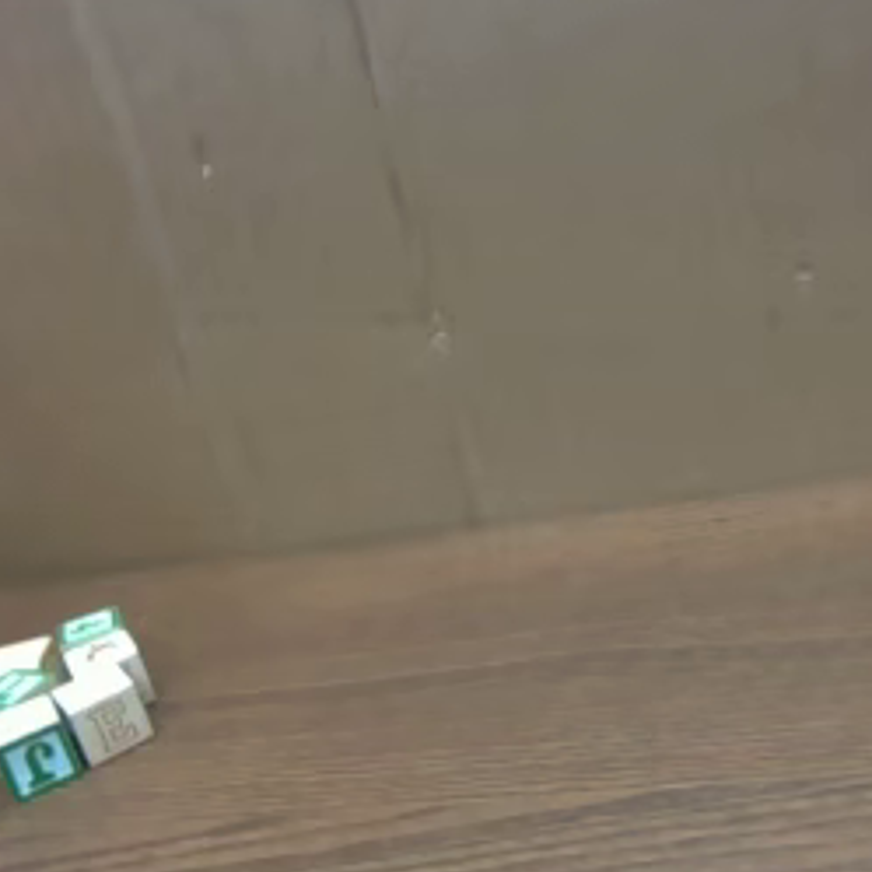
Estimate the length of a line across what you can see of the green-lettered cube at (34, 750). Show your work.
Physical size: about 3.8 cm
Edges: (13, 708), (52, 787)
Apparent size = sqrt((52 - 13)^2 + (787 - 708)^2) = 88 px
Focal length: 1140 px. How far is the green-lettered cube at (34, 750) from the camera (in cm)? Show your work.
Depth = focal length * physical size / apparent size = 1140 * 3.8 / 88 = 49.2 cm
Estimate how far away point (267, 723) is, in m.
0.51
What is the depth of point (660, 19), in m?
0.52
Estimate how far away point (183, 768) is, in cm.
48.6
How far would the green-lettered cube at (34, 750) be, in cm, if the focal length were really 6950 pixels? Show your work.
Depth = focal length * physical size / apparent size = 6950 * 3.8 / 88 = 300.1 cm
